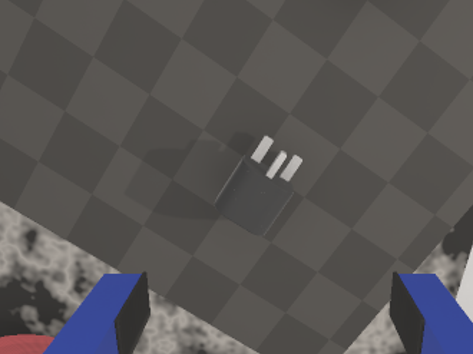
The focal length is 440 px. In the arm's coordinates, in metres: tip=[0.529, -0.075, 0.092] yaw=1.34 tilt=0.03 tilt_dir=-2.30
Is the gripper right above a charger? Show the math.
Charger: at (257, 189)
Spot straight below the gripper: (275, 194)
Offset right in the picture ≈ -0.011 m
Offset up in the picture ≈ 0.003 m
Picture right, in the arm's axes = (cos(yaw), sin(yaw)) = (cos(1.34), sin(1.34)) = (0.229, 0.973)
Picture up, in the arm's axes = (-sin(yaw), cos(yaw)) = (-0.973, 0.229)
Move = offset right × picture right + offset up × picture up = -0.011 × (0.229, 0.973) + 0.003 × (-0.973, 0.229) = (-0.005, -0.010) m
Goal = tip + move = (0.529, -0.075) + (-0.005, -0.010) = (0.524, -0.085) m
Distance to move = √((-0.005)² + (-0.010)²) = 0.011 m
Lined up (within 0.02 m)? 0.011 < 0.02, so yes
